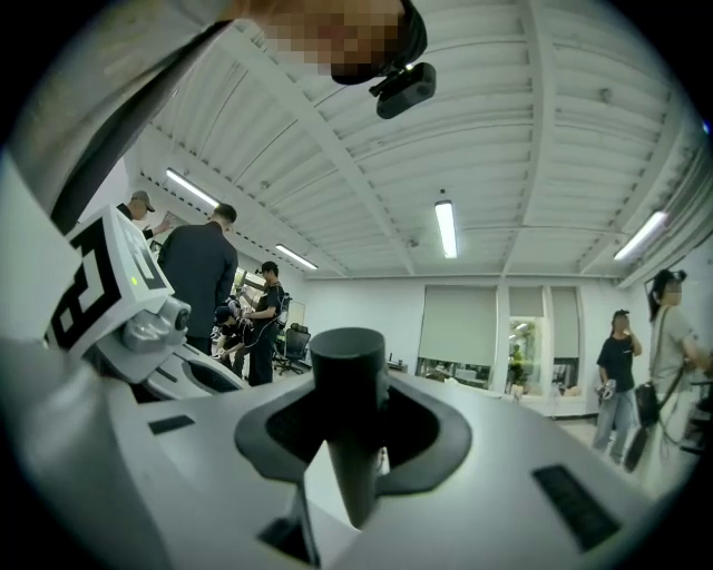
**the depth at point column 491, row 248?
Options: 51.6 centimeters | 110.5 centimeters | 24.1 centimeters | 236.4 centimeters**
236.4 centimeters

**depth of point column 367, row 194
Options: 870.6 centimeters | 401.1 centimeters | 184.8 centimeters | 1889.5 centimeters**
184.8 centimeters

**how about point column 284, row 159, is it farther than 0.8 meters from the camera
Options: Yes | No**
Yes

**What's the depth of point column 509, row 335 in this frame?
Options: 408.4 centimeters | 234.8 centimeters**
234.8 centimeters

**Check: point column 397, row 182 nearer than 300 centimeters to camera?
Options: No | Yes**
Yes

